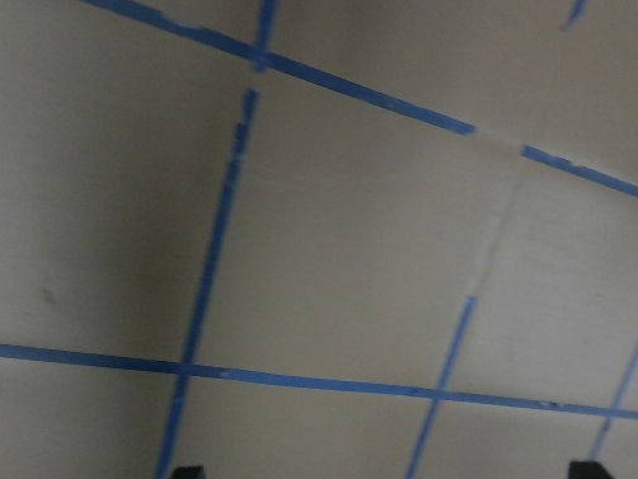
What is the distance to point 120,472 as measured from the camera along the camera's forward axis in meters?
0.473

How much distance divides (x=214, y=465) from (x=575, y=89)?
1.480 feet

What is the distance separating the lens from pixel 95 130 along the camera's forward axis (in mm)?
393

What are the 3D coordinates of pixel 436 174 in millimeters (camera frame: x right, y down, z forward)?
(98, -54, 492)

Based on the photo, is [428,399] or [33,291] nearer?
[33,291]

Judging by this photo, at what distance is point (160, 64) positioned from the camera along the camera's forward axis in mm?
391

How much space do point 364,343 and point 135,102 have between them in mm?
274

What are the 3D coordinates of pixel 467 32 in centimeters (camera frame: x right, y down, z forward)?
(11.5, -16.1, 46.3)

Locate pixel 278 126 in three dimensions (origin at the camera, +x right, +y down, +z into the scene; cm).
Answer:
(-2.9, -8.1, 43.0)

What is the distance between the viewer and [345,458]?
21.68 inches

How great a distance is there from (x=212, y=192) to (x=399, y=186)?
6.01 inches

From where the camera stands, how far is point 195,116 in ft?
1.340

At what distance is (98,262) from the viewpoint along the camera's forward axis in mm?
421

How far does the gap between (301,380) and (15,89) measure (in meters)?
0.306

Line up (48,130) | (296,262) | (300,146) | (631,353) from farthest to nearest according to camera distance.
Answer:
(631,353) → (296,262) → (300,146) → (48,130)

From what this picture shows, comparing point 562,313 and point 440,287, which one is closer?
point 440,287

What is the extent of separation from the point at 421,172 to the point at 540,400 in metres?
0.303

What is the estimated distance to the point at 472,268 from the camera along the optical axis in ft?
1.757

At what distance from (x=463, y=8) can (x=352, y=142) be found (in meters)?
0.133

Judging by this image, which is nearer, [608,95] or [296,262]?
[296,262]

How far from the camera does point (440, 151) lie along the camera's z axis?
1.595 ft

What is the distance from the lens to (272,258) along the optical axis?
1.524ft

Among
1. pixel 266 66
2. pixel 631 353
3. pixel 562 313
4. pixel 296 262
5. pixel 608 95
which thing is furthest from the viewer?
pixel 631 353
